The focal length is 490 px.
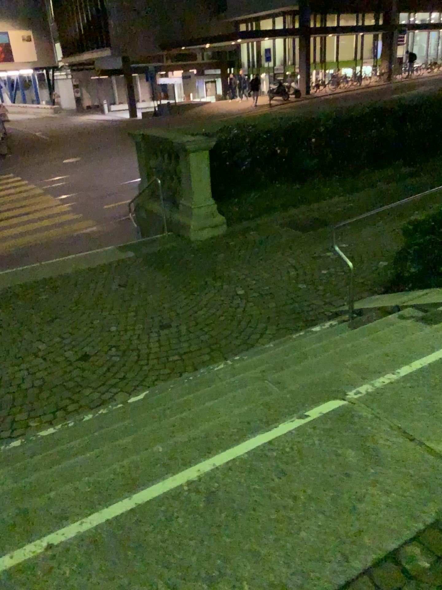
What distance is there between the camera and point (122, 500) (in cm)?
183

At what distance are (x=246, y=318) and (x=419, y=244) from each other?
183cm

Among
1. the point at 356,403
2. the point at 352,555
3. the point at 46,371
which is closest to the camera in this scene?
the point at 352,555

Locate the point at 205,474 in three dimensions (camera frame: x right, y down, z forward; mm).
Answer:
(-59, 726, 1913)

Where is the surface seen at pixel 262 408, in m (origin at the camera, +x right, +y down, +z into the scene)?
(0.22, 0.62, 2.54)

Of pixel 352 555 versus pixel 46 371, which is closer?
pixel 352 555

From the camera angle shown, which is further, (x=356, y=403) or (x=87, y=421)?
(x=87, y=421)

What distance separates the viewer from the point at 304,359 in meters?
3.24

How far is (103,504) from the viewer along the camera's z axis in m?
1.86

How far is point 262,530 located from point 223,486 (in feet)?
0.83

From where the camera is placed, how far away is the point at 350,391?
2.39 m

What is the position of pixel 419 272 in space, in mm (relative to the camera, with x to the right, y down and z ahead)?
(1936, -161, 4770)

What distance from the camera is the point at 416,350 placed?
9.24ft

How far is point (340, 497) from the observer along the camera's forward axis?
5.71 ft

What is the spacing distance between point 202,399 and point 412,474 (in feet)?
4.87

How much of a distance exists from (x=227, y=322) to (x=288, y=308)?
0.62 metres

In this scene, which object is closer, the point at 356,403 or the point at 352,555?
the point at 352,555

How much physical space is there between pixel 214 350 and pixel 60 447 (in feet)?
5.85

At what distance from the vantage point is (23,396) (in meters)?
3.95

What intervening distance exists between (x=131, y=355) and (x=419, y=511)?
10.2 feet

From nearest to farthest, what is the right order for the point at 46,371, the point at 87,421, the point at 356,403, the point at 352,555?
the point at 352,555, the point at 356,403, the point at 87,421, the point at 46,371

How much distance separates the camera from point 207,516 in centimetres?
171

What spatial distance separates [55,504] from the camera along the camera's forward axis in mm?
2025
